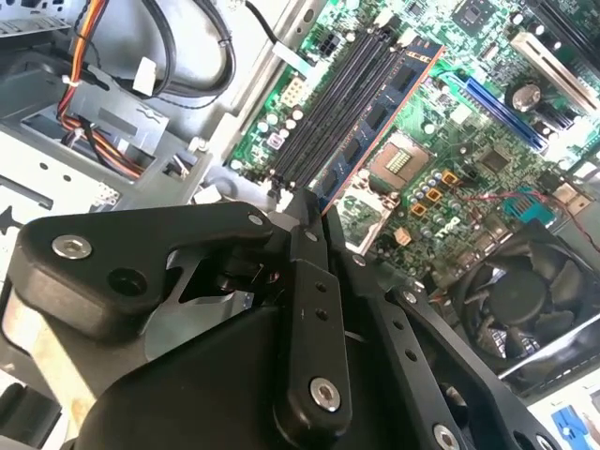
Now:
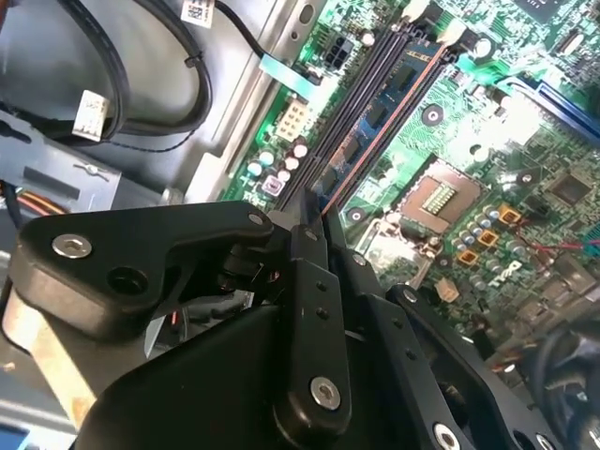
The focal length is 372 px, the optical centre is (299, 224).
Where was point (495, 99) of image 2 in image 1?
[439, 88]
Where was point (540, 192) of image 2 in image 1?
[473, 162]
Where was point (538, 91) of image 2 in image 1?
[467, 84]
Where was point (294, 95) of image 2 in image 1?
[296, 73]
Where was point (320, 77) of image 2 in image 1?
[315, 61]
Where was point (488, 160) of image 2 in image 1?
[435, 134]
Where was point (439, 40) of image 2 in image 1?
[398, 42]
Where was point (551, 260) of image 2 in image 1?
[480, 215]
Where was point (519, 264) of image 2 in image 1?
[458, 220]
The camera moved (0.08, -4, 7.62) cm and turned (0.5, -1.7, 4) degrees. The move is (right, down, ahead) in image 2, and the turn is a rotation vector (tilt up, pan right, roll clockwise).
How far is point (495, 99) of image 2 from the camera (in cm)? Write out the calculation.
Same point in image 1: (439, 88)
Lens distortion: small
Corrected for the turn = (439, 88) rotated by (-0.5, 1.7, -4) degrees = (441, 80)
Parallax in x = 441 - 495 = -54 px
Pixels from centre = 441 - 299 = 142 px
Depth = (focal length * move right - pixels from centre * move ahead) / parallax = (372 * 0.08 - 142 * 7.62) / (-54) = (29.76 - 1082.04) / (-54) = -1052.28 / (-54) = 19.5 cm
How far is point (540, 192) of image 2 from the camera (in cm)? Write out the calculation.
Same point in image 1: (473, 162)
Lens distortion: small
Corrected for the turn = (473, 162) rotated by (-0.5, 1.7, -4) degrees = (482, 152)
Parallax in x = 482 - 540 = -58 px
Pixels from centre = 482 - 299 = 183 px
Depth = (focal length * move right - pixels from centre * move ahead) / parallax = (372 * 0.08 - 183 * 7.62) / (-58) = (29.76 - 1394.46) / (-58) = -1364.7 / (-58) = 23.5 cm
